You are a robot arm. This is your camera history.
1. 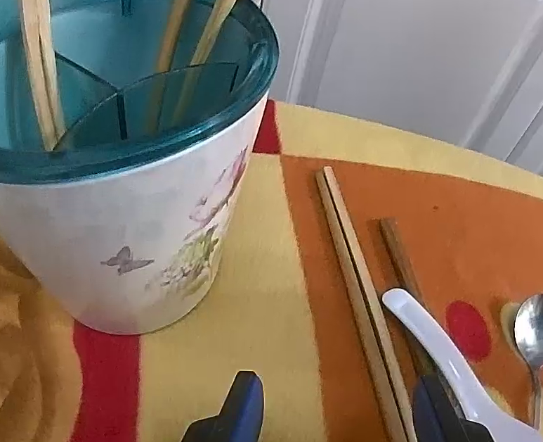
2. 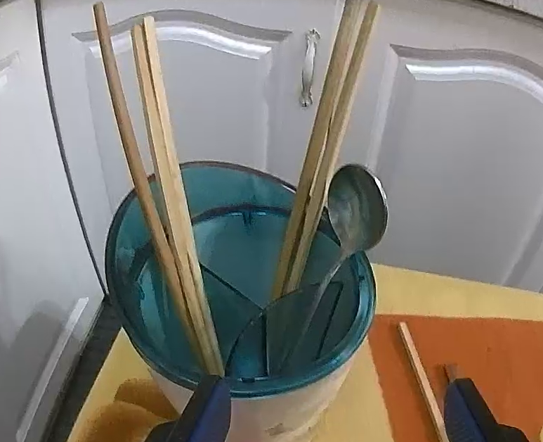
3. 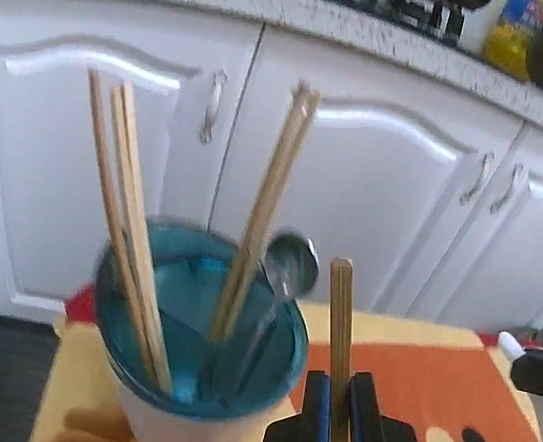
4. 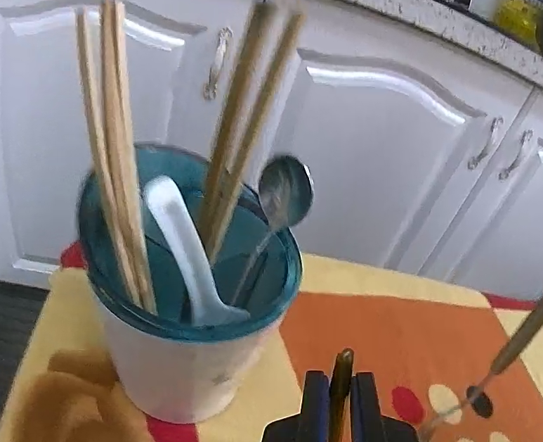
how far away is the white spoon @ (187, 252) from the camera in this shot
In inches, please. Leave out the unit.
7.1
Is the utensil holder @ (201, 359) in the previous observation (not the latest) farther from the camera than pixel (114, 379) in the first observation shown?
Yes
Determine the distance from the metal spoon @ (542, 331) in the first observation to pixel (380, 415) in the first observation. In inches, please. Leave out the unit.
4.2
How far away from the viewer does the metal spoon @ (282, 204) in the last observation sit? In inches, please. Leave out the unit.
9.9
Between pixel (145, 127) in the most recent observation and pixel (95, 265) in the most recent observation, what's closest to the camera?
pixel (95, 265) in the most recent observation
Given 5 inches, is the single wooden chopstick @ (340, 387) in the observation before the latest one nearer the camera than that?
Yes
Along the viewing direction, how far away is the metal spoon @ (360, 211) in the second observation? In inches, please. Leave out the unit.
7.9
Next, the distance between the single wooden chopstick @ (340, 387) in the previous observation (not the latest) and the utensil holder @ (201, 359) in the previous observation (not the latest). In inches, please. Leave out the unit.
7.3
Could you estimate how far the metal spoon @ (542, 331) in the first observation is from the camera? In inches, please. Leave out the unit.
7.9
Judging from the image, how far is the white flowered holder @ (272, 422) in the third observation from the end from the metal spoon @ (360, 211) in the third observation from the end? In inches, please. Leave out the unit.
4.1
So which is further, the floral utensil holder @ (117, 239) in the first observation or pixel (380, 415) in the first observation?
pixel (380, 415) in the first observation
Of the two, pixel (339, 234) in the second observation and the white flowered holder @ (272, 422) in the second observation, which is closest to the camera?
white flowered holder @ (272, 422) in the second observation
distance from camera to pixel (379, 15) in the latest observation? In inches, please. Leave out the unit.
21.0
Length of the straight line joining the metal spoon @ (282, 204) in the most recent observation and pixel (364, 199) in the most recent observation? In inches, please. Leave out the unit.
19.9
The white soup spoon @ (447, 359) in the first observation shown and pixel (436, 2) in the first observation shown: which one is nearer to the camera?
white soup spoon @ (447, 359) in the first observation shown
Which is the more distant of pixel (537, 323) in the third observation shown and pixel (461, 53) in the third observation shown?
pixel (537, 323) in the third observation shown
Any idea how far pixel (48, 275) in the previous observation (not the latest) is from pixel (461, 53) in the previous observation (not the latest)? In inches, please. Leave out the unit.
31.9
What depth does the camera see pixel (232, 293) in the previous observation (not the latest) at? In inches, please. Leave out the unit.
10.8
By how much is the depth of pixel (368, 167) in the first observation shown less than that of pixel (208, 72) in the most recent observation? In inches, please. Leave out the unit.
11.9
